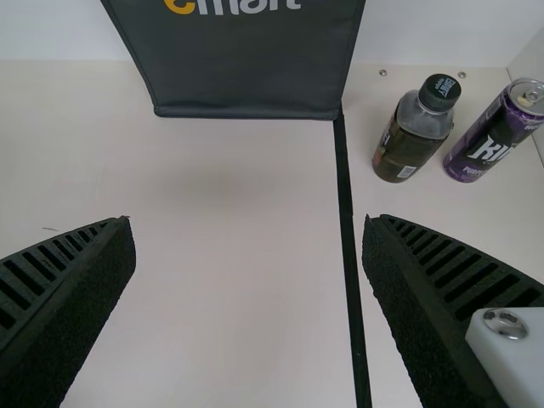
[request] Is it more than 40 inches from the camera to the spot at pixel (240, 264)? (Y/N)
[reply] N
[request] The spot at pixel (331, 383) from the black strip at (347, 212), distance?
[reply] I'd say 8.6 inches.
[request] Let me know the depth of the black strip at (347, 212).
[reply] Roughly 18.7 inches from the viewpoint.
